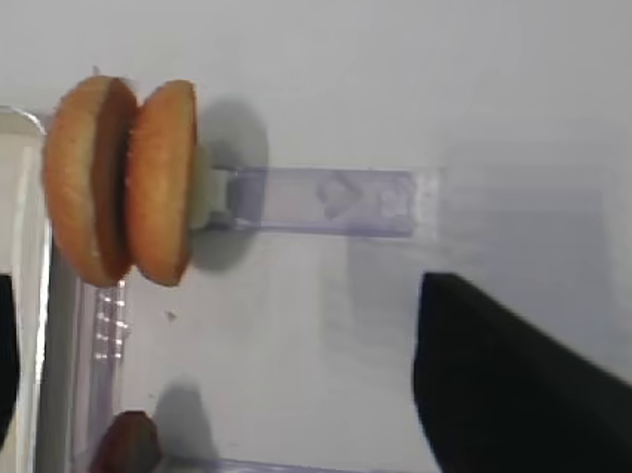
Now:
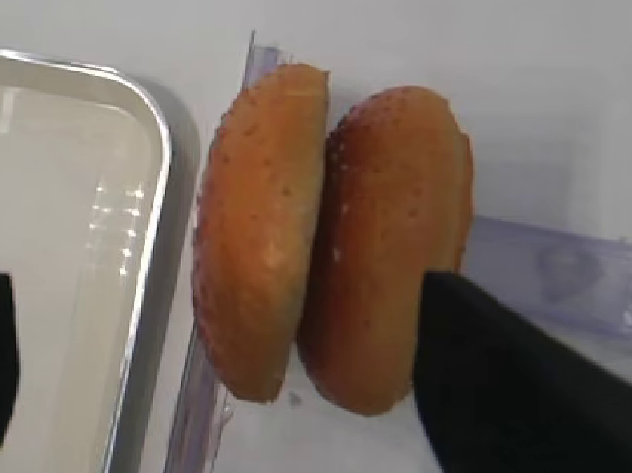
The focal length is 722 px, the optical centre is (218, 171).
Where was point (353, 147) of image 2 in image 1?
[137, 120]
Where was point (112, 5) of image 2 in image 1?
[19, 69]
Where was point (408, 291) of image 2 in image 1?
[162, 192]
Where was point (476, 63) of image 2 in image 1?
[260, 67]
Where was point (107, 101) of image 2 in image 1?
[21, 132]
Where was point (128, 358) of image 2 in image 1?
[47, 296]
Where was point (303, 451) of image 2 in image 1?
[180, 349]
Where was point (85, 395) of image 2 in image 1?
[28, 334]
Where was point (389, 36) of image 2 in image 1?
[201, 59]
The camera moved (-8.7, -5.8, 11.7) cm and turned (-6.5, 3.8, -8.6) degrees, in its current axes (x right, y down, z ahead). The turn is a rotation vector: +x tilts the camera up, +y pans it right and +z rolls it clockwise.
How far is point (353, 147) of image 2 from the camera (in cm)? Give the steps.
Same point in image 1: (137, 120)
Lens distortion: small
With the camera's turn undone = (137, 120) rotated by (6.5, -3.8, 8.6) degrees = (102, 20)
Parallax in x = 102 - 353 = -251 px
Pixels from centre = 102 - 218 = -116 px
Depth = (focal length * move right - pixels from centre * move ahead) / parallax = (722 * (-8.7) - (-116) * 11.7) / (-251) = (-6281.4 - (-1357.2)) / (-251) = -4924.2 / (-251) = 19.6 cm
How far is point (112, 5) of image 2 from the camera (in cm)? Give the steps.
Same point in image 1: (19, 69)
Lens distortion: small
With the camera's turn undone = (19, 69) rotated by (6.5, -3.8, 8.6) degrees = (-14, -53)
Parallax in x = -14 - 112 = -126 px
Pixels from centre = -14 - 218 = -232 px
Depth = (focal length * move right - pixels from centre * move ahead) / parallax = (722 * (-8.7) - (-232) * 11.7) / (-126) = (-6281.4 - (-2714.4)) / (-126) = -3567 / (-126) = 28.3 cm
